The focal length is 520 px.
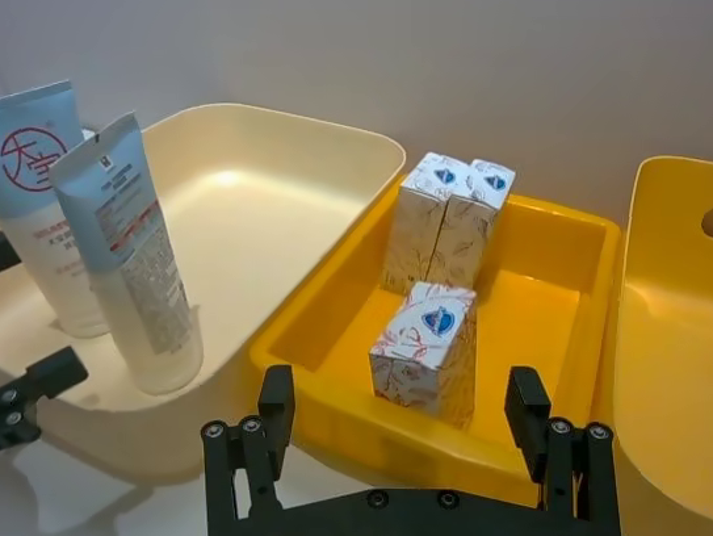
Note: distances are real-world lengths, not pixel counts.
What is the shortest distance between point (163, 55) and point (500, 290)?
427 mm

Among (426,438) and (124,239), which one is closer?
(426,438)

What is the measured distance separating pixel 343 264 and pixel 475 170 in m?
0.123

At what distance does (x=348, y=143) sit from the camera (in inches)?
19.77

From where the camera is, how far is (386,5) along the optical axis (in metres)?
0.418

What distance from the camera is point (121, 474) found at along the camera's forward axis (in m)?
0.304

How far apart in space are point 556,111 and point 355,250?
197mm

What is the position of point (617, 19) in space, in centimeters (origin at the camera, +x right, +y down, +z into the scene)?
(17.9, -17.1, 35.0)

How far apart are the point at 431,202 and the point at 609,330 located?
0.146 metres

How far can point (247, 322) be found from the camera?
0.404m

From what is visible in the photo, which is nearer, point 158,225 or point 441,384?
point 441,384

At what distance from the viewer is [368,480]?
0.302m

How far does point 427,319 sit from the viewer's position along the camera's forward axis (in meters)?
0.257

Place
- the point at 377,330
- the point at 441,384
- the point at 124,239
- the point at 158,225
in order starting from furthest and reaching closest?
the point at 377,330 > the point at 158,225 > the point at 124,239 > the point at 441,384

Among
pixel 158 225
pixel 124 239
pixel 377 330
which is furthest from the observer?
pixel 377 330

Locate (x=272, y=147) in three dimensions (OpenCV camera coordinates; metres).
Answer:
(-0.087, -0.125, 0.541)

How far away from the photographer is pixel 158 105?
60.0 centimetres

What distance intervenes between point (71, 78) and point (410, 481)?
0.622 metres

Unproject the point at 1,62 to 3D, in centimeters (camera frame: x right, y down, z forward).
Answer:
(-45.9, -26.6, 68.1)

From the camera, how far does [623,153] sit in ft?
1.305

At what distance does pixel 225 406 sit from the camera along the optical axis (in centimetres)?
28.8

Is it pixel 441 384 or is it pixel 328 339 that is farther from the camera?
pixel 328 339

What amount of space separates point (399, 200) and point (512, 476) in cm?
20.2
